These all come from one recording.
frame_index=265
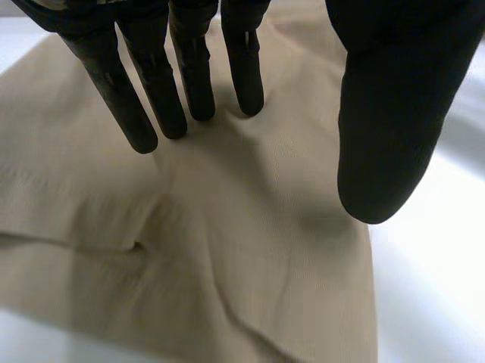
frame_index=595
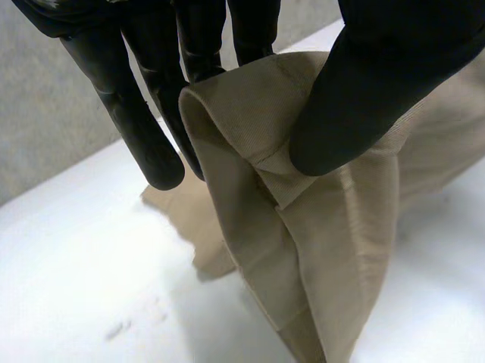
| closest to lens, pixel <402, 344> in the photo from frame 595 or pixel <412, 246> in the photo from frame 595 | Pixel <402, 344> in the photo from frame 595. |
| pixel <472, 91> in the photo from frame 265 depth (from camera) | 38.5 centimeters. |
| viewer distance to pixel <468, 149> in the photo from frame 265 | 28.5 centimeters. |
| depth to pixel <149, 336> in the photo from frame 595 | 26.9 centimeters. |
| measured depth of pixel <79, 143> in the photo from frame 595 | 72.6 centimeters. |
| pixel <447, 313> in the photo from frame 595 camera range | 20.9 centimeters. |
